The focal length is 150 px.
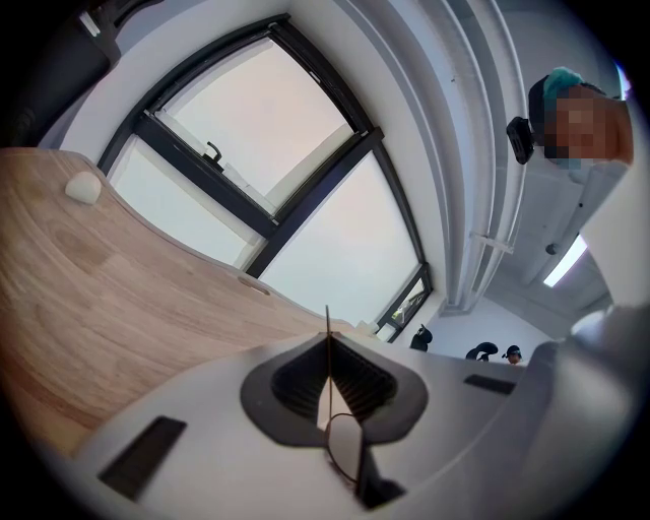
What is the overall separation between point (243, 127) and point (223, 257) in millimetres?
628

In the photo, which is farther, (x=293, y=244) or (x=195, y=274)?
(x=293, y=244)

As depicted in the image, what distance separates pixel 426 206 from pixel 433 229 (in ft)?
0.86

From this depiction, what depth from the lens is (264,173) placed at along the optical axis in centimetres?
65.0

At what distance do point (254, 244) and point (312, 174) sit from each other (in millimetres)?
471

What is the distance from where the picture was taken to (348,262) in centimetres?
116.5

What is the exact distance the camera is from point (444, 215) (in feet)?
3.42

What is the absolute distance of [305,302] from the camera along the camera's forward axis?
3.599 ft

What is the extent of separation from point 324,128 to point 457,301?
3.53 meters

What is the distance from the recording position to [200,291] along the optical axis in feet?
0.78

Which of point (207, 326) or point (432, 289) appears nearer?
point (207, 326)

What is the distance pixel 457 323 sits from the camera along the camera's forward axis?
2.61m

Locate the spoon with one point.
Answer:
(344,446)

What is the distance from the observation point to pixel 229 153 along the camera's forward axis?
53.4 centimetres

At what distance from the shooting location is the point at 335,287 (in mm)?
1196

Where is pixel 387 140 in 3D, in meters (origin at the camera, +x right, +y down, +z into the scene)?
(0.391, -0.764, 0.791)

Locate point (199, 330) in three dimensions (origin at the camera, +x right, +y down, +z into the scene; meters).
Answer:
(-0.182, 0.101, 0.172)

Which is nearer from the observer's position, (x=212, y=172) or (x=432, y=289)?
(x=212, y=172)
